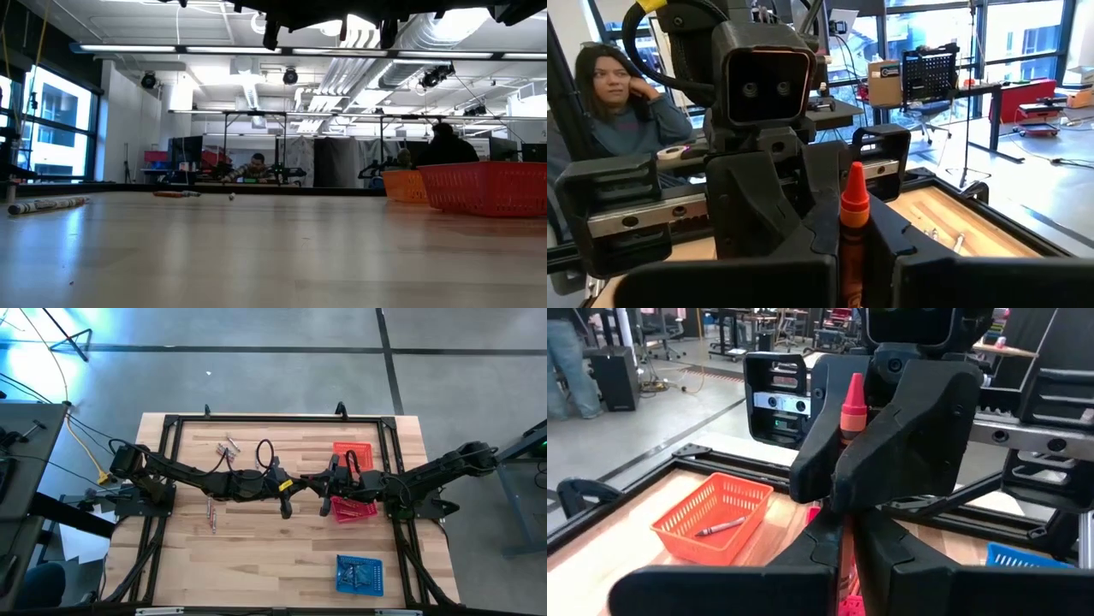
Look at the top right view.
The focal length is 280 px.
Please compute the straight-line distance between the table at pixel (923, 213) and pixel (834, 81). Roughly 3.14 meters
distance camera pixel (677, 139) Roughly 1.19 meters
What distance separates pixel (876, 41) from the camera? Roughly 3.61 meters
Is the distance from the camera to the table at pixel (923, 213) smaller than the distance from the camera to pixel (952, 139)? Yes
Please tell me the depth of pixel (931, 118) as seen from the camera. Roughly 3.73 meters
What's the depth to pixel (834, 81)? Roughly 3.55 meters
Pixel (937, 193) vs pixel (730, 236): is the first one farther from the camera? Yes
